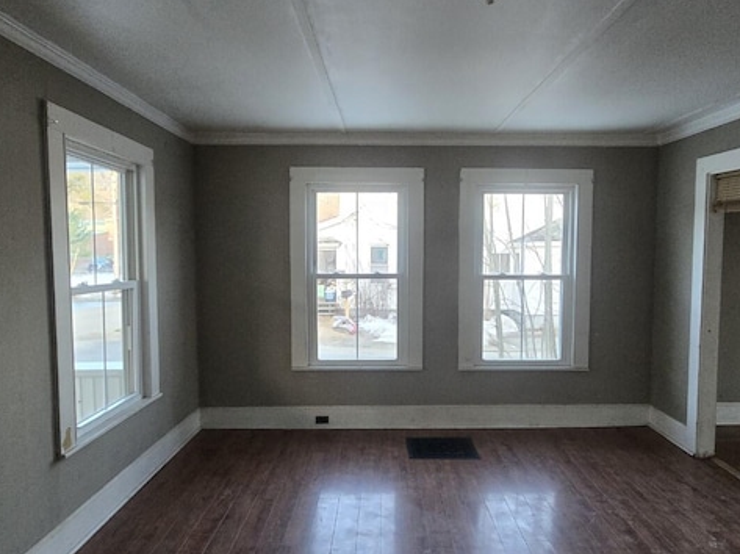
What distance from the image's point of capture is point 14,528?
208 centimetres

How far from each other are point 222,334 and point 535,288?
8.90ft

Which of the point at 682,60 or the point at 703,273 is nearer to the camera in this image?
the point at 682,60

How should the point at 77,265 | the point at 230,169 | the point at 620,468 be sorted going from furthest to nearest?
the point at 230,169 → the point at 620,468 → the point at 77,265

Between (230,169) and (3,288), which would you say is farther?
(230,169)

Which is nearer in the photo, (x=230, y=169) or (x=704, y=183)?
(x=704, y=183)

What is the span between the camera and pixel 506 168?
4.09 metres

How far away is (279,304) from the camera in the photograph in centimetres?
415

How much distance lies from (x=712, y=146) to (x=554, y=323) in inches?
68.9

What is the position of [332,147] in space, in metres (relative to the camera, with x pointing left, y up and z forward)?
(0.31, 1.08, 4.10)

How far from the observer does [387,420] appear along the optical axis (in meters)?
4.20

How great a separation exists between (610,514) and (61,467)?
2959 mm

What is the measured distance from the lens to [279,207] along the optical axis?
4.10 m

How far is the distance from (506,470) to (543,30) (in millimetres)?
2734

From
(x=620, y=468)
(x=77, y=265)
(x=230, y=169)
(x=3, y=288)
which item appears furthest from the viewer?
(x=230, y=169)

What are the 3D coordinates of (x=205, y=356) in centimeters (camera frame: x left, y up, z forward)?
(140, -68, 417)

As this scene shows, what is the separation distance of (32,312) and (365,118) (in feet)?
7.80

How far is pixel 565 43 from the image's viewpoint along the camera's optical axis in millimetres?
2196

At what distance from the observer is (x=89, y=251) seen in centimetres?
278

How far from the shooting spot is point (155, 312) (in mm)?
3355

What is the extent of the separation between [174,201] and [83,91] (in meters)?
1.18

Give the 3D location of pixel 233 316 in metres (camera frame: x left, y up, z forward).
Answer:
(1.15, -0.34, 4.16)

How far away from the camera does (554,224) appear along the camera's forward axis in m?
4.18
